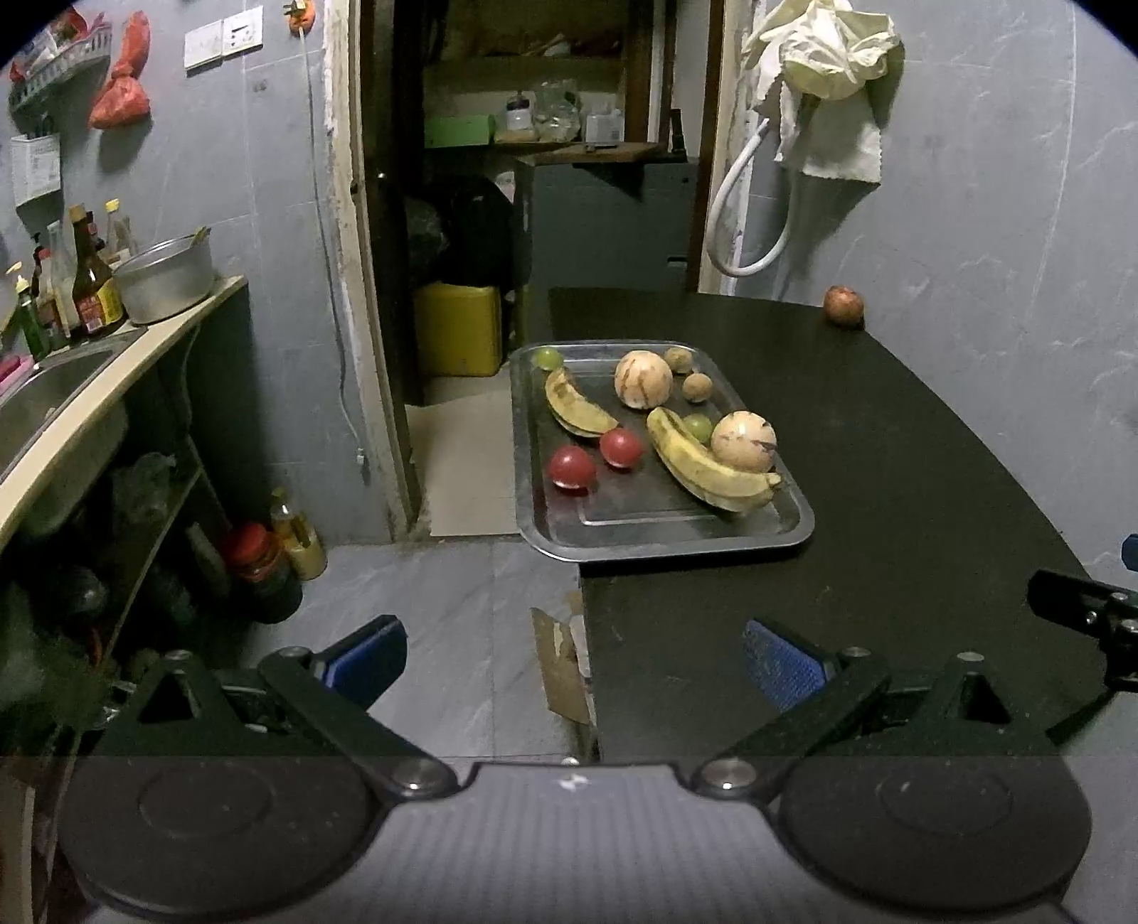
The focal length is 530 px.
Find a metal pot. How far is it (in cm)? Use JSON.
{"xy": [168, 277], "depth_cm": 63.3}
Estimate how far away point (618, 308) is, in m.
0.670
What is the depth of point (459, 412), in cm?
182.6
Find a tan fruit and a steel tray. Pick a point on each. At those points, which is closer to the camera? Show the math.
Tan fruit: at (641, 379), depth ≈ 44.5 cm
Steel tray: at (638, 514), depth ≈ 36.6 cm
Depths: 36.6 < 44.5
Closer: steel tray
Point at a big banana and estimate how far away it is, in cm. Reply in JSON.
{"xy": [729, 489], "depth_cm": 34.8}
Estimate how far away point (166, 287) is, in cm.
64.2
